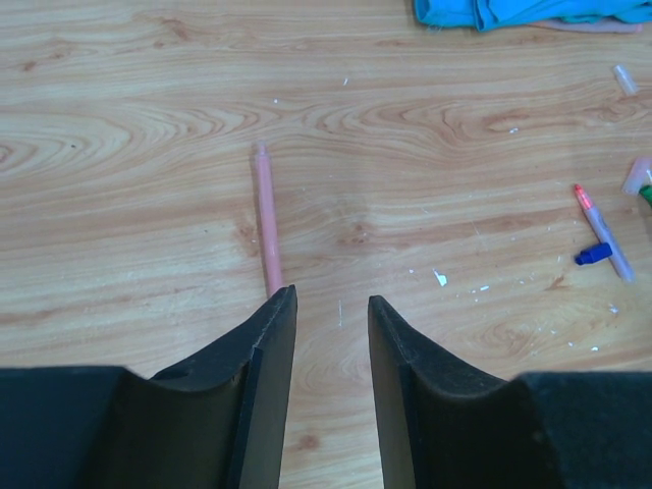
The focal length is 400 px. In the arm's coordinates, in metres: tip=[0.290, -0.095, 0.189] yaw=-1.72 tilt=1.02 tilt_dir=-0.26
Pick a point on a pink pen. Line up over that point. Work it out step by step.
Pink pen: pixel (267, 219)
Spot straight below the gripper: (293, 299)
Offset right in the picture ~ -0.025 m
Offset up in the picture ~ 0.063 m
Picture right, in the arm's axes = (cos(yaw), sin(yaw)) = (cos(-1.72), sin(-1.72)) = (-0.149, -0.989)
Picture up, in the arm's axes = (-sin(yaw), cos(yaw)) = (0.989, -0.149)
Move = offset right * picture right + offset up * picture up = -0.025 * (-0.149, -0.989) + 0.063 * (0.989, -0.149) = (0.066, 0.015) m
Target = tip + move = (0.290, -0.095) + (0.066, 0.015) = (0.356, -0.080) m
Length of the move = sqrt(0.066**2 + 0.015**2) = 0.068 m
Lined up before moving (within 0.02 m)? 0.068 >= 0.02, so no
